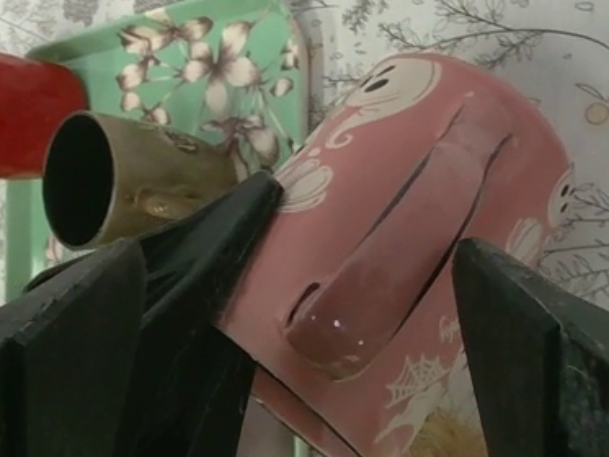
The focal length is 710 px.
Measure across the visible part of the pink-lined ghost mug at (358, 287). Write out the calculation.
Actual size ≈ 12.2 cm
Edge pixels: (273, 413), (499, 81)
Size in the image = √((499 - 273)² + (413 - 81)²) = 402 px
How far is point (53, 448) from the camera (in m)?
0.096
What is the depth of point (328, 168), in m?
0.198
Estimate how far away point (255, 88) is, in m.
0.383
